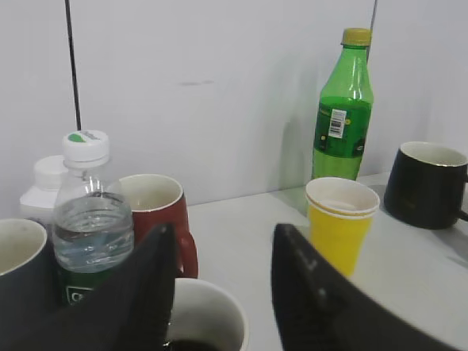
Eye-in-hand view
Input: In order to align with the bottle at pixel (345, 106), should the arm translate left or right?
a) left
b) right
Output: b
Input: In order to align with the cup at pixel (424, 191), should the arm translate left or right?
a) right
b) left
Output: a
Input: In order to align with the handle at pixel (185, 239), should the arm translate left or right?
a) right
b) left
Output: b
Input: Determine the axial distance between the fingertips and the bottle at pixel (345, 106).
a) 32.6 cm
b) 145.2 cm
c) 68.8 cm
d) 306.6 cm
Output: a
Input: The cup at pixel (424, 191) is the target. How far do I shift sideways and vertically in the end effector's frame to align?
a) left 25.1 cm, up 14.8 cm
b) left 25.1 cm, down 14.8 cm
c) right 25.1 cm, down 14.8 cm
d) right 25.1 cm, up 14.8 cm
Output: c
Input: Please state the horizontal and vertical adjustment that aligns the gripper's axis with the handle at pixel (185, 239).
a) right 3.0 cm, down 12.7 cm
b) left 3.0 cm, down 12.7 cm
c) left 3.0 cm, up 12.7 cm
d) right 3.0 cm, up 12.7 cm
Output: b
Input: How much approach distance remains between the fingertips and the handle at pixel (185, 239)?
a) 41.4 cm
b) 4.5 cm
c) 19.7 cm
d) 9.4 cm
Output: c
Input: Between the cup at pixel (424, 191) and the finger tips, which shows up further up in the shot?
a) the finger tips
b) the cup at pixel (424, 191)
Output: b
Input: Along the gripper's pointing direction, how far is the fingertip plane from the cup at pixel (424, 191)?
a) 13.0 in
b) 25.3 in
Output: a
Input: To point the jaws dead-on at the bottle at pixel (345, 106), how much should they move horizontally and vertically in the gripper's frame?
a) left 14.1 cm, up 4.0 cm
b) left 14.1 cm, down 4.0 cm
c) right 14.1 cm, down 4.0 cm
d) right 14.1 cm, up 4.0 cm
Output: c
